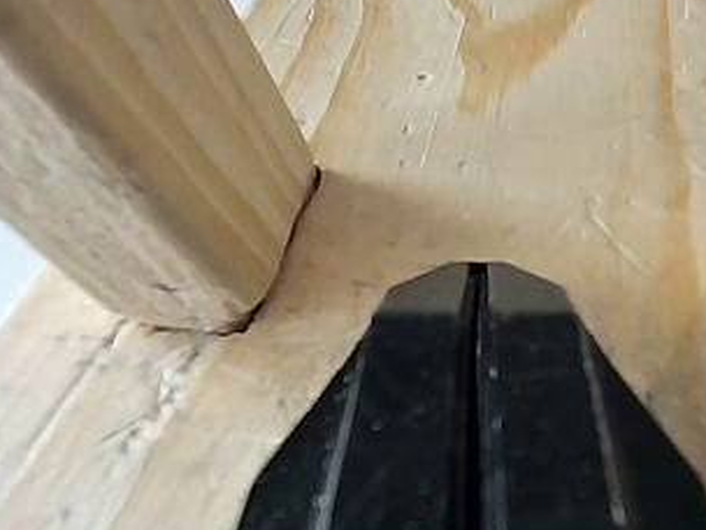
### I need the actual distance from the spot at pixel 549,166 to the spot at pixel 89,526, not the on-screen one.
~0.09 meters

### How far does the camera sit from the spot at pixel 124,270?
~0.10 meters

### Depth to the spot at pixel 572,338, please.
~0.07 meters

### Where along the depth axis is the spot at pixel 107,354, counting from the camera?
~0.11 meters

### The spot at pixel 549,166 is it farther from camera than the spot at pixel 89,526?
yes

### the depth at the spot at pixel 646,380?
~0.09 meters

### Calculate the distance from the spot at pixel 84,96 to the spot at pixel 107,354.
~0.04 meters

